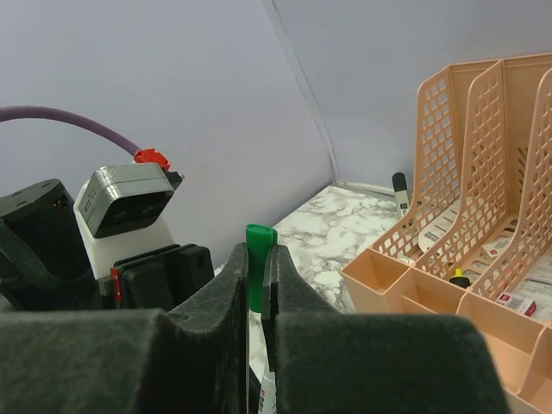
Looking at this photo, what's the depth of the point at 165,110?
around 69.6 centimetres
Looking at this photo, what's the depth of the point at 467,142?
around 46.5 centimetres
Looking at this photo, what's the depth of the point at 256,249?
around 13.8 centimetres
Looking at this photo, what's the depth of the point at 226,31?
around 72.6 centimetres
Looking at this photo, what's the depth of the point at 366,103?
around 72.5 centimetres
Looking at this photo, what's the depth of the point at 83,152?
around 63.6 centimetres
